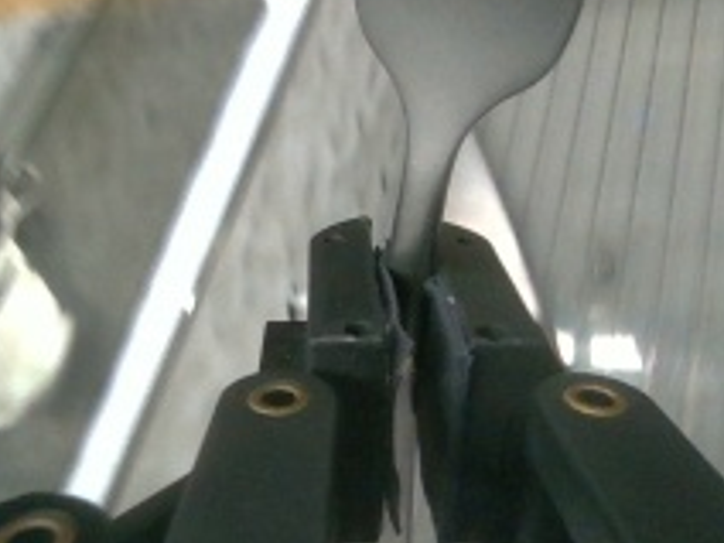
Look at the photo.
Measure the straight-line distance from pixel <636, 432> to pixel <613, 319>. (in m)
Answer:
Roughly 0.149 meters.
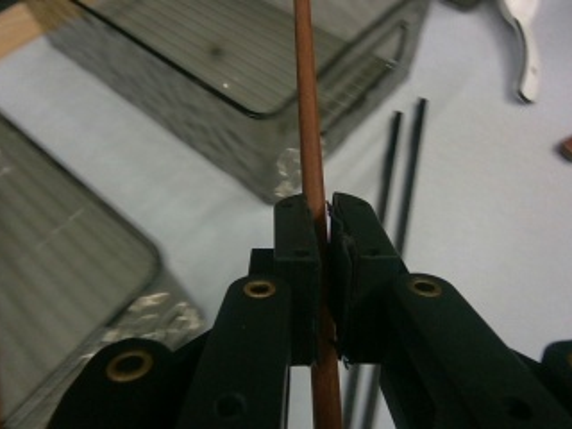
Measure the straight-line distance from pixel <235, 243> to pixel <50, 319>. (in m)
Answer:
Roughly 0.104 meters.
